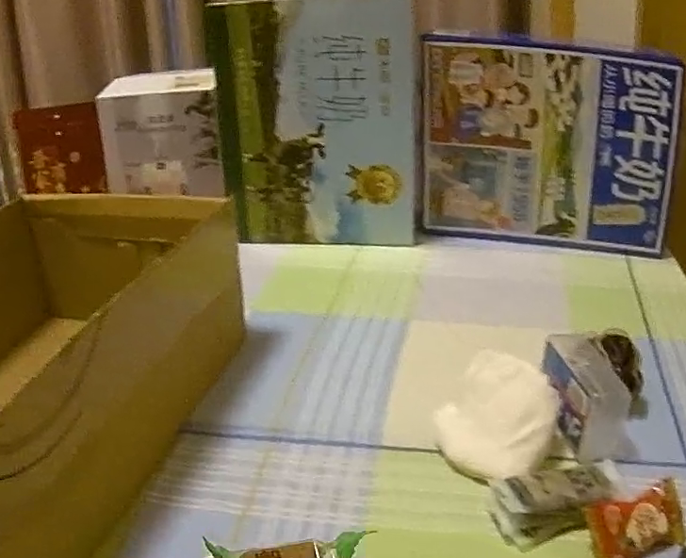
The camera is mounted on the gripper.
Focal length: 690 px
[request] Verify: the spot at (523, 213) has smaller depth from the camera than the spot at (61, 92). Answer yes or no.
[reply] Yes
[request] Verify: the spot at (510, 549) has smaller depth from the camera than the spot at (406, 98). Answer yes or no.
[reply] Yes
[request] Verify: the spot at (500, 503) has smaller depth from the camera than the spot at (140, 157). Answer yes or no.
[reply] Yes
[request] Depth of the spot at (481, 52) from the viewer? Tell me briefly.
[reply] The spot at (481, 52) sits about 69.6 cm away.
